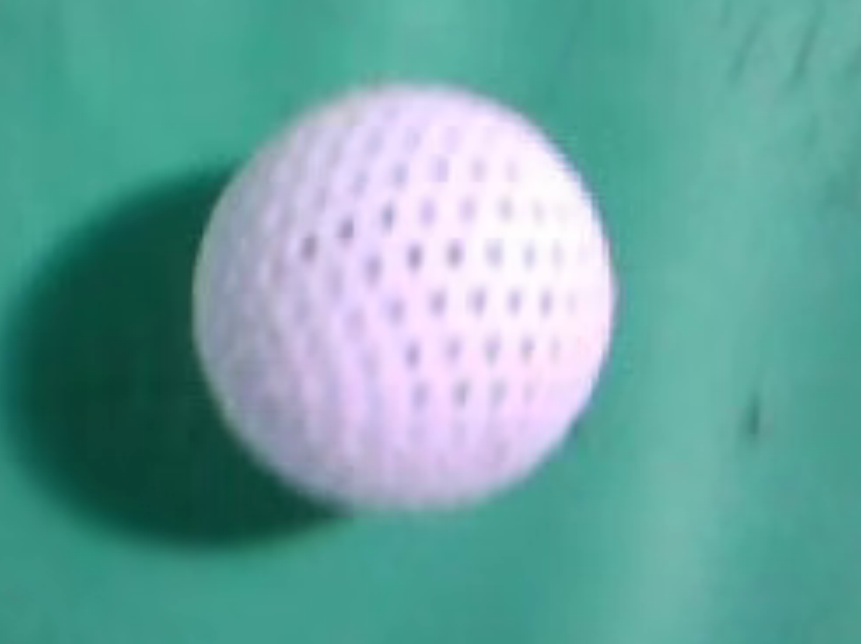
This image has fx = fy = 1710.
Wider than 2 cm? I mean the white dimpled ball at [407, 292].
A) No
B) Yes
B
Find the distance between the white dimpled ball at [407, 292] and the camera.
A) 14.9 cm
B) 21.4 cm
A
